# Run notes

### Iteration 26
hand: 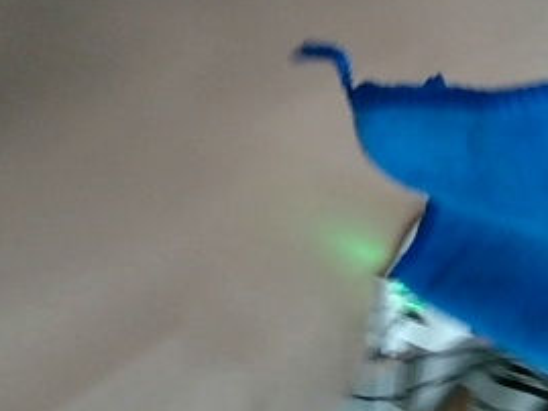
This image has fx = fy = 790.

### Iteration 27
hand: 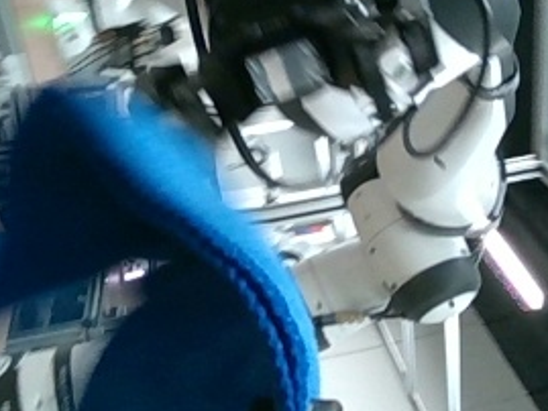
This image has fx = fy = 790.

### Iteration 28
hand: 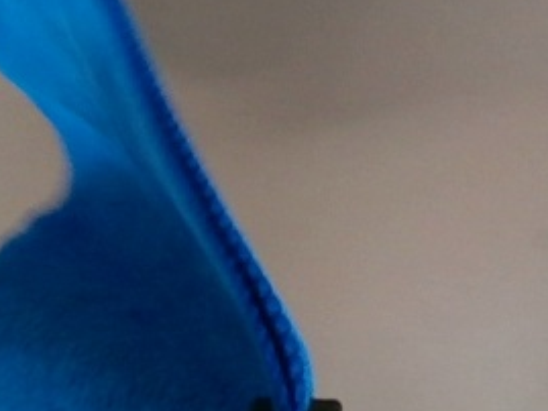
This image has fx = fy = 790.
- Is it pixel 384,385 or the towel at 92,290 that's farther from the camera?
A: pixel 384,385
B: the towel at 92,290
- A
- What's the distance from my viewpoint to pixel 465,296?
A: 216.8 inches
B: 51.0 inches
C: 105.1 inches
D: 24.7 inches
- D
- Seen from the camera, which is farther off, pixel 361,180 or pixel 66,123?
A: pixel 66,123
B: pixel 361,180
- B
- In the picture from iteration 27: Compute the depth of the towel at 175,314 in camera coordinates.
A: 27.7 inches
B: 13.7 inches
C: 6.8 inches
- C
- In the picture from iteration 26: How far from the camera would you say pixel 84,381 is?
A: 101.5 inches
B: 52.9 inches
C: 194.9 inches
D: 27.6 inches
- D
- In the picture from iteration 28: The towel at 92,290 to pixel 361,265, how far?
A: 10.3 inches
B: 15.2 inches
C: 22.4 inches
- B
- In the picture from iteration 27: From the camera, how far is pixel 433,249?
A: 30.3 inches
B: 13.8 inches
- A
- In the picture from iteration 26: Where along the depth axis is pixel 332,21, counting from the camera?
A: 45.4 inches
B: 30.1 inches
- B
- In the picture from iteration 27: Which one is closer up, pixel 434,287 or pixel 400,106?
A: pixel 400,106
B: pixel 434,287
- A
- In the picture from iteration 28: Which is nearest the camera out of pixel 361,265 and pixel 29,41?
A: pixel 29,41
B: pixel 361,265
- A
